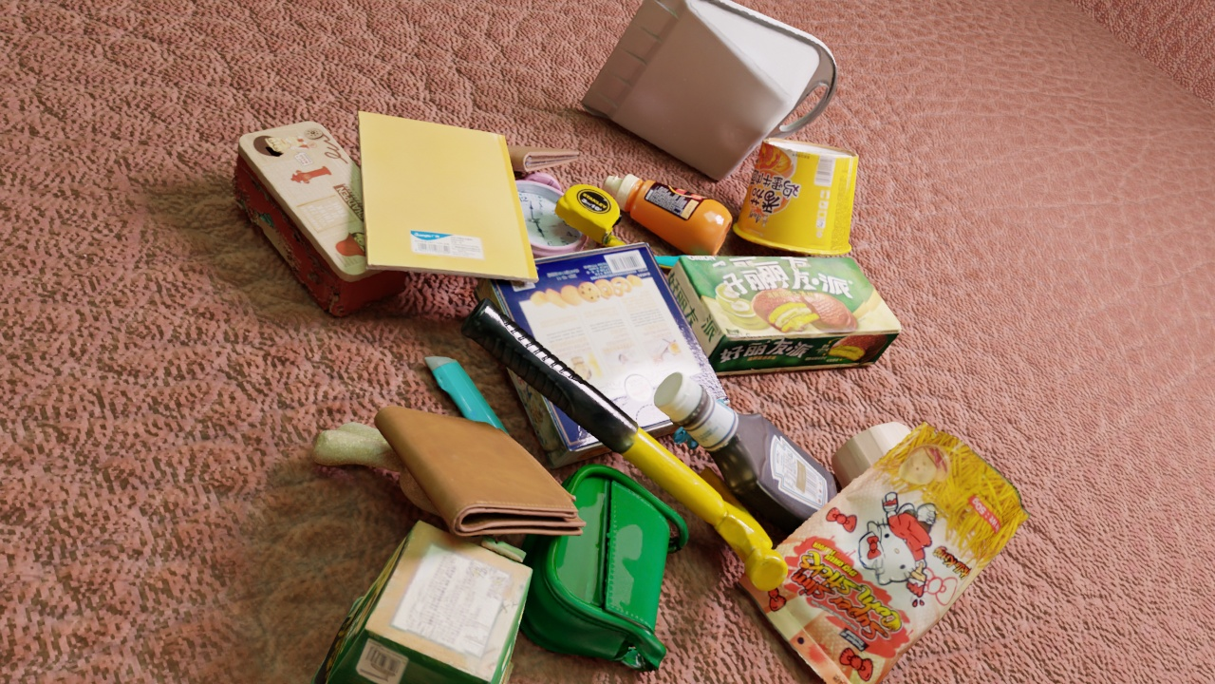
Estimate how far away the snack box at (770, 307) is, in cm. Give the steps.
Edge pixels: (684, 315), (895, 315)
Actual span ~ 22.2 cm
Span in pixels = 895 - 684 = 211 px
Focal length ~ 870 px
Distance from the camera = focal length * actual span / span in pixels = 870 * 22.2 / 211 = 91.5 cm
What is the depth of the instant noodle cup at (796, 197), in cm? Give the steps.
Edge pixels: (733, 226), (851, 247)
Actual span ~ 13.8 cm
Span in pixels = sqrt((851 - 733)**2 + (247 - 226)**2) = 120 px
Distance from the camera = focal length * actual span / span in pixels = 870 * 13.8 / 120 = 100.0 cm
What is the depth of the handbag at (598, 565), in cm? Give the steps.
Edge pixels: (612, 467), (575, 655)
Actual span ~ 14.1 cm
Span in pixels = sqrt((612 - 575)**2 + (655 - 467)**2) = 192 px
Distance from the camera = focal length * actual span / span in pixels = 870 * 14.1 / 192 = 63.9 cm
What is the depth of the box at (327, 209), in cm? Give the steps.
Edge pixels: (272, 129), (356, 311)
Actual span ~ 17.8 cm
Span in pixels = sqrt((356 - 272)**2 + (311 - 129)**2) = 200 px
Distance from the camera = focal length * actual span / span in pixels = 870 * 17.8 / 200 = 77.4 cm
